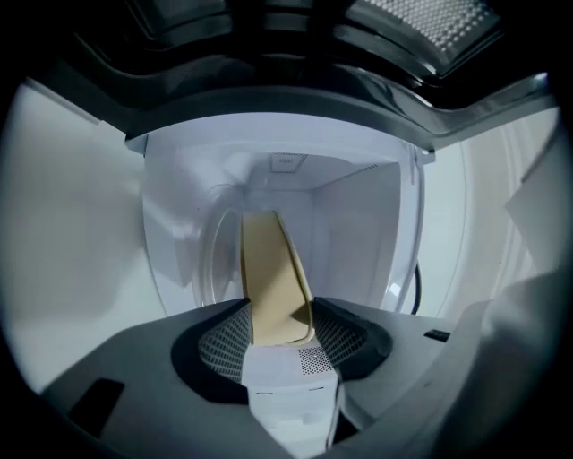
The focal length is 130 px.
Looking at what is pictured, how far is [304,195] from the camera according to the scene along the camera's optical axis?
1.140ft

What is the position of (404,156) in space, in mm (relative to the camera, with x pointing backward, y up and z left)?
(-95, 70, -112)

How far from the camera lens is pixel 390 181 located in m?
0.107

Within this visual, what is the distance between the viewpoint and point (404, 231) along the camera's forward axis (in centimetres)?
10.8

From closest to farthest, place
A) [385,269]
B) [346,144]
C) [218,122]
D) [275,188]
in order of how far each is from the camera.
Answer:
[218,122] → [346,144] → [385,269] → [275,188]

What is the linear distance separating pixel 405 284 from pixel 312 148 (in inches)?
6.43

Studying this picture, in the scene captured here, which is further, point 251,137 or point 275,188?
point 275,188

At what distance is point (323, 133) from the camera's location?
89 mm

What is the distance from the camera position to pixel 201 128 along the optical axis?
7.3 cm

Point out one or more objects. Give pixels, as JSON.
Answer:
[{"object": "white microwave", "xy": [349, 215]}, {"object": "tan food container", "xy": [274, 277]}]

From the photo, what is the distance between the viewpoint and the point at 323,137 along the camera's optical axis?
0.092 meters

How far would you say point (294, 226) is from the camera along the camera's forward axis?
13.96 inches

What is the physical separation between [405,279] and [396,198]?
84 mm

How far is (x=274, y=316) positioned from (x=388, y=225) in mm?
133

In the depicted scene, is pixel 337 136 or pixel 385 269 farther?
pixel 385 269

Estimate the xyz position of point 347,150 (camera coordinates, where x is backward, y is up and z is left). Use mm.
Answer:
(-101, 68, -53)

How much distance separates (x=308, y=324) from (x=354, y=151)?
0.480 feet

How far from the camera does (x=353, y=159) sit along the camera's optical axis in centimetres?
11.3
